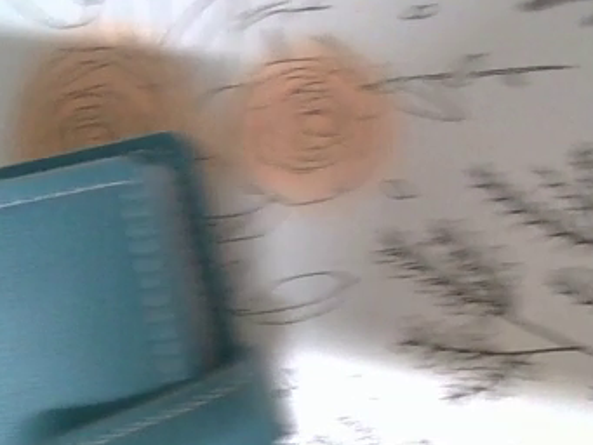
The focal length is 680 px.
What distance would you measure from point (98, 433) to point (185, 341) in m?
0.020

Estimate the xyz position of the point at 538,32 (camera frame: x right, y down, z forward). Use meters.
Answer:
(0.039, -0.031, 0.109)

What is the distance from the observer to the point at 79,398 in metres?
0.107

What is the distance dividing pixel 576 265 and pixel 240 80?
67 mm

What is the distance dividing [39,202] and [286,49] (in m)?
0.050

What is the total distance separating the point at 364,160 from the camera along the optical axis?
0.393ft

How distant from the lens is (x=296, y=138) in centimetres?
12.3

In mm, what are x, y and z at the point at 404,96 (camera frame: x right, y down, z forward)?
(18, -21, 116)

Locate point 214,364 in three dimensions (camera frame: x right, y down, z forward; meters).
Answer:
(-0.014, 0.024, 0.114)

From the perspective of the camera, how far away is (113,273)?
10.4cm

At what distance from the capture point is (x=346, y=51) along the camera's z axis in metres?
0.118

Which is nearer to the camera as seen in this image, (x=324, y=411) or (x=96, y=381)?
(x=96, y=381)

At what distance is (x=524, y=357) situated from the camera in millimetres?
116

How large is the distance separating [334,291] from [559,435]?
46 mm

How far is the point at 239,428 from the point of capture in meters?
0.111

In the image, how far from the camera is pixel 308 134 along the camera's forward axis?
122mm

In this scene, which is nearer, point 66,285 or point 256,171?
point 66,285

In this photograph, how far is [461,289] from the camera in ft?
0.385

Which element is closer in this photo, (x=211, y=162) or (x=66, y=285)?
(x=66, y=285)

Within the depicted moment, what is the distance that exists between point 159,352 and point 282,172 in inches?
1.54

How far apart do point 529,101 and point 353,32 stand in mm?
32
